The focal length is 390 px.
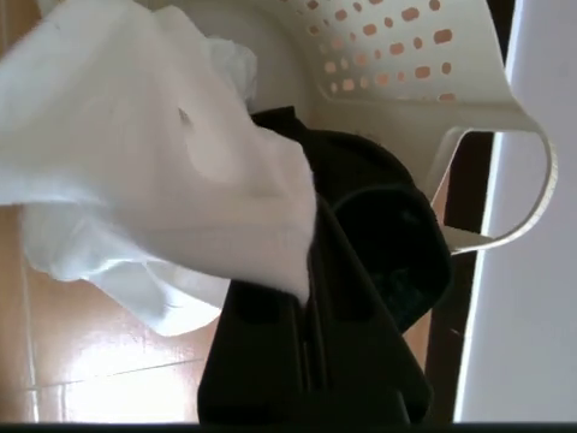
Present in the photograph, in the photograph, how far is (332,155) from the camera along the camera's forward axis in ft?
1.118

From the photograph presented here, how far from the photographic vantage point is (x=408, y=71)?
47.0 centimetres

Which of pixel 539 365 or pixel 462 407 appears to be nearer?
pixel 539 365

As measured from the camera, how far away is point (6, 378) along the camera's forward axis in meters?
0.551

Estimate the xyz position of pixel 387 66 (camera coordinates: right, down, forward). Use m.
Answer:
(0.122, -0.184, 0.491)

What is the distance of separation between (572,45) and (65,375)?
38.74 inches

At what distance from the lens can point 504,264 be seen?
817 millimetres

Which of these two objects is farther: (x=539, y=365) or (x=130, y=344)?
(x=539, y=365)

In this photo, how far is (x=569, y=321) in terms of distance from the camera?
713 millimetres

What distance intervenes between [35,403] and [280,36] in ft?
2.203

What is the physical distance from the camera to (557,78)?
0.707m

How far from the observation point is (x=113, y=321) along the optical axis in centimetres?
61.1

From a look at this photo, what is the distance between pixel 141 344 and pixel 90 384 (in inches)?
3.82

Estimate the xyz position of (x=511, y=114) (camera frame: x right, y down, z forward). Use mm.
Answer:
(216, -99, 395)

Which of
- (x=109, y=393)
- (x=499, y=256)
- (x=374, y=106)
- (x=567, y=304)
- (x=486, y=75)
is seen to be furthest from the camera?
(x=499, y=256)

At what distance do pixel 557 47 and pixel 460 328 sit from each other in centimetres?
57.6

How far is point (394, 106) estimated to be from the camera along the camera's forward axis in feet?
1.646

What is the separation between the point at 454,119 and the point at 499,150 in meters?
0.440

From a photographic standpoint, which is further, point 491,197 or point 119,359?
point 491,197

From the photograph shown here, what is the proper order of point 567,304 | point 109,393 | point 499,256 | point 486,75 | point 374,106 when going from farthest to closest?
point 499,256
point 567,304
point 109,393
point 374,106
point 486,75

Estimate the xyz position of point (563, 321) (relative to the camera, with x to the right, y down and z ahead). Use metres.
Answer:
(0.483, 0.186, 0.721)

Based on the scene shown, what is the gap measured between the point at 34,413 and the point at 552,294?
0.896 m

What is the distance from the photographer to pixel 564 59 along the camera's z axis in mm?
695
